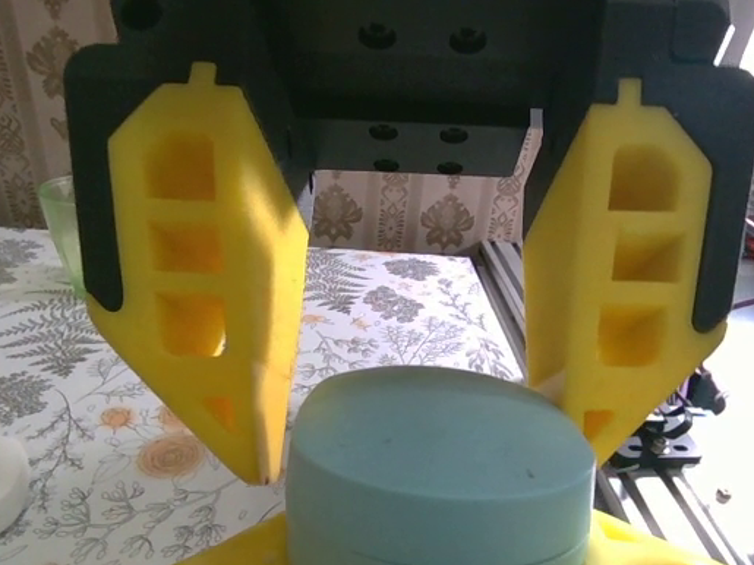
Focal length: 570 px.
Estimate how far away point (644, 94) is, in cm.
8.4
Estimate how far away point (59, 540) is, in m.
0.291
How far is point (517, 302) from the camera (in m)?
0.598
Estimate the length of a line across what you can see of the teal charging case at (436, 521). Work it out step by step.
Real span ~ 3.6 cm
Endpoints: (286, 507), (587, 536)
Apparent span = sqrt((587 - 286)**2 + (536 - 507)**2) = 302 px
